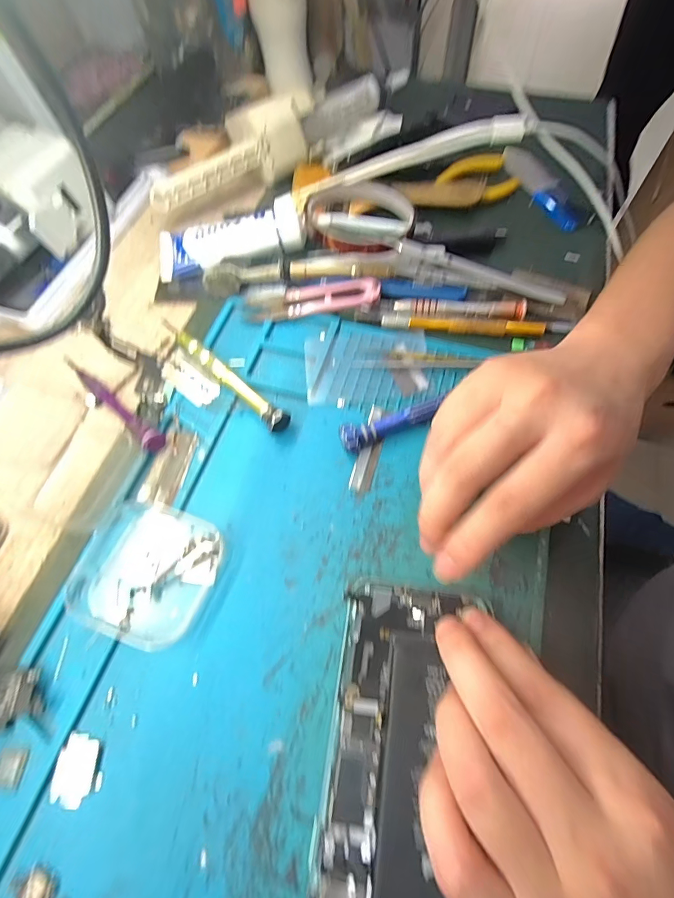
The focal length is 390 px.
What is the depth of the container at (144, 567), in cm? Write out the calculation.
Edge pixels: (178, 511), (112, 638)
Physical size across the line of sight: about 7.6 cm
Apparent size = sqrt((178 - 112)^2 + (638 - 511)^2) = 143 px
Distance = focal length * physical size / apparent size = 390 * 7.6 / 143 = 20.7 cm
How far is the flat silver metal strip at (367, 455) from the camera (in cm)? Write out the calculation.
Edge pixels: (381, 409), (355, 494)
Physical size across the line of sight: about 5.5 cm
Apparent size = sqrt((381 - 355)^2 + (494 - 409)^2) = 89 px
Distance = focal length * physical size / apparent size = 390 * 5.5 / 89 = 24.1 cm
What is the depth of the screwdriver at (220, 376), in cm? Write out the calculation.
Edge pixels: (163, 325), (287, 426)
Physical size across the line of sight: about 10.6 cm
Apparent size = sqrt((287 - 163)^2 + (426 - 325)^2) = 160 px
Distance = focal length * physical size / apparent size = 390 * 10.6 / 160 = 25.8 cm
